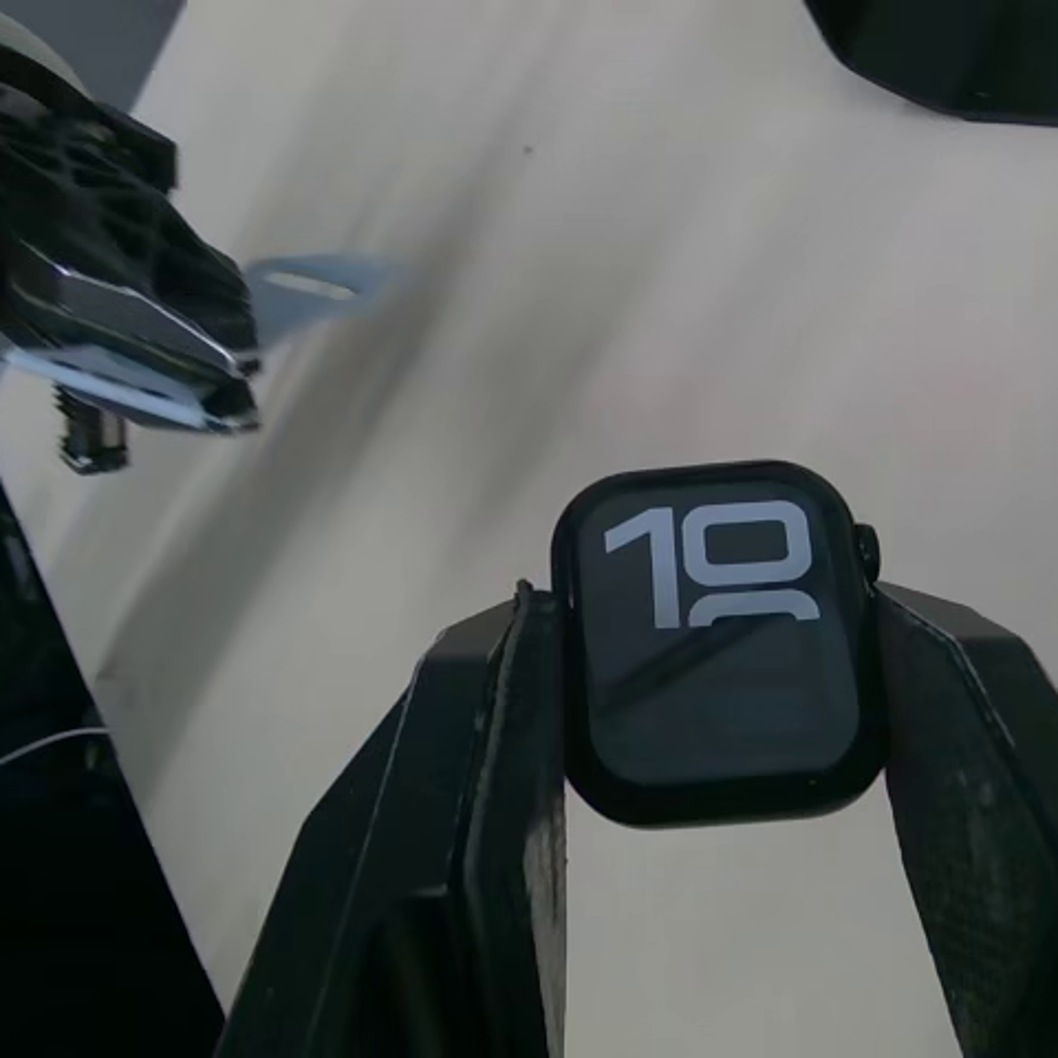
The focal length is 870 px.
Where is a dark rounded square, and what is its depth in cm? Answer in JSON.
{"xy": [715, 594], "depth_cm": 9.5}
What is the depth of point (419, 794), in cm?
6.3
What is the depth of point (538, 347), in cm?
25.5
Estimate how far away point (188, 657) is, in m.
0.320
